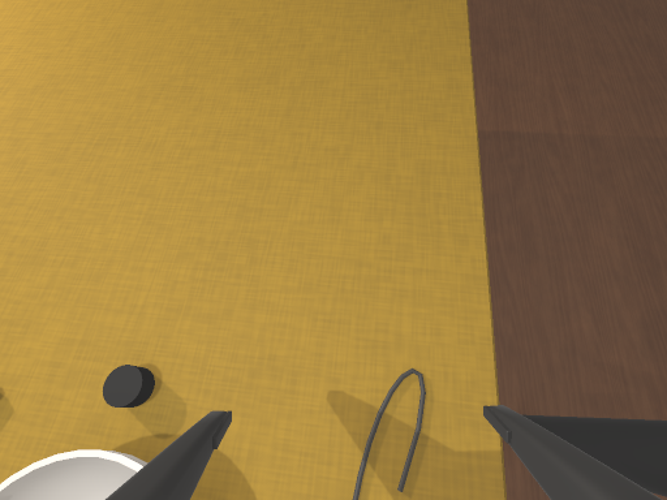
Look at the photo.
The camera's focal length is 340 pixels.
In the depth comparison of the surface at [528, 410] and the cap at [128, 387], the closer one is the cap at [128, 387].
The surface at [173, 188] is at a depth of 28.8 cm.
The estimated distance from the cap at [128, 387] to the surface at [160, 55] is 33.2 cm.
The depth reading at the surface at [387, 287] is 24.0 cm.
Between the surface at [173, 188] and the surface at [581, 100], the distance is 148.6 cm.
